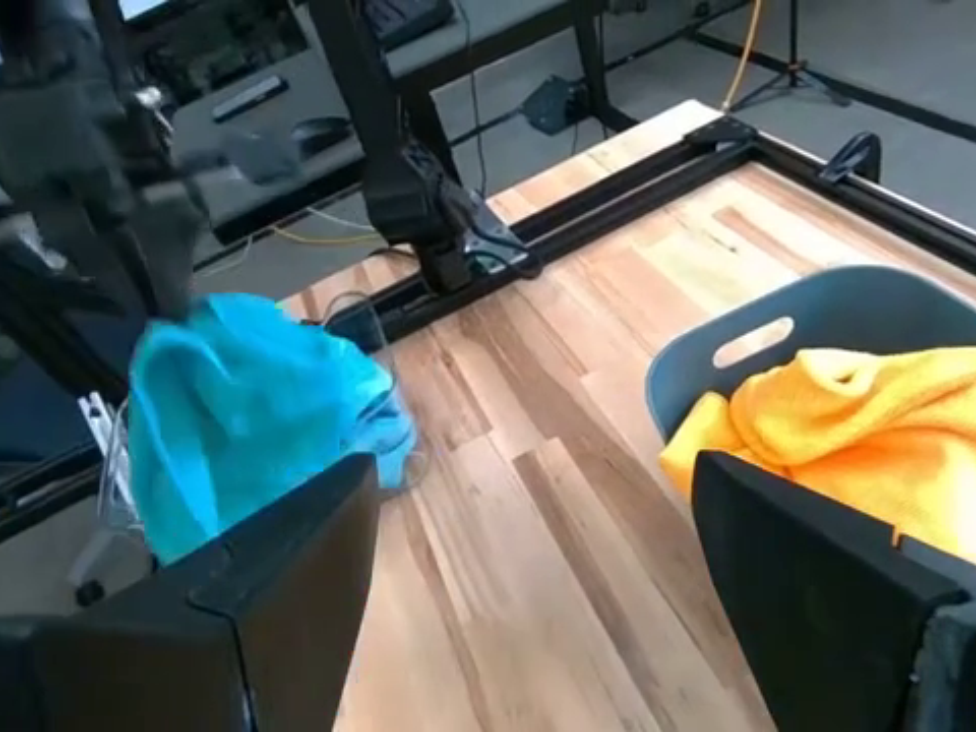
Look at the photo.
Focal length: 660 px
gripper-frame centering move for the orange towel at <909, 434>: right by 8.2 inches, down by 3.7 inches
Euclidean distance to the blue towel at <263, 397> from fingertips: 11.1 inches
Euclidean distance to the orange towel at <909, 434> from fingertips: 12.2 inches
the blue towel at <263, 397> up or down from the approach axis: down
